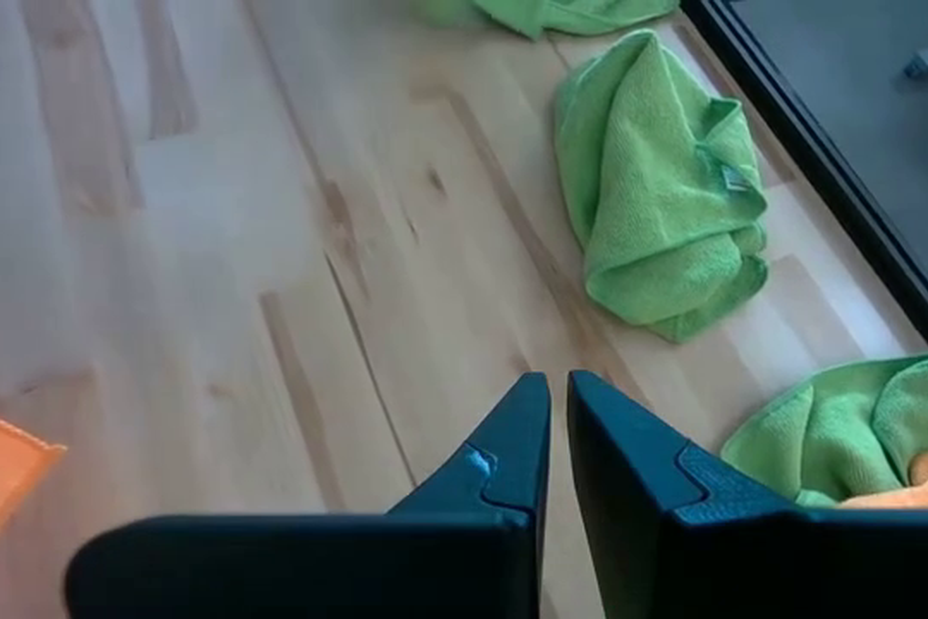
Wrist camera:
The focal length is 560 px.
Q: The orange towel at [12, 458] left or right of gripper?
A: left
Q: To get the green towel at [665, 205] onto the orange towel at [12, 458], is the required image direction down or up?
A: down
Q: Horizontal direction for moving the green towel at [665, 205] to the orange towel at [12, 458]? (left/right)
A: left
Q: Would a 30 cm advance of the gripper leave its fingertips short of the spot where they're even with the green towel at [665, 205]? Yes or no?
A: no
